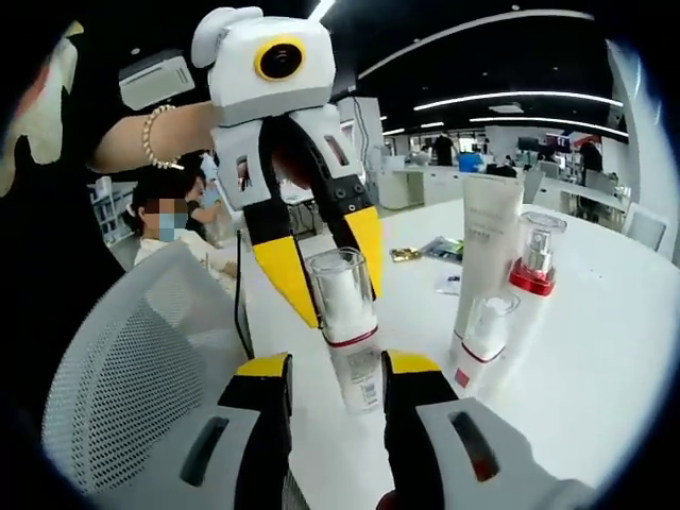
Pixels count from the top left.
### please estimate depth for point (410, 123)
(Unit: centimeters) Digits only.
457.6

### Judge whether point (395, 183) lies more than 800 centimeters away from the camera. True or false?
false

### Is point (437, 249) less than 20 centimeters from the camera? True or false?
false

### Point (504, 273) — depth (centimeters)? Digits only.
13.9

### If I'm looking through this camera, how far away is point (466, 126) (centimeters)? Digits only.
410.7

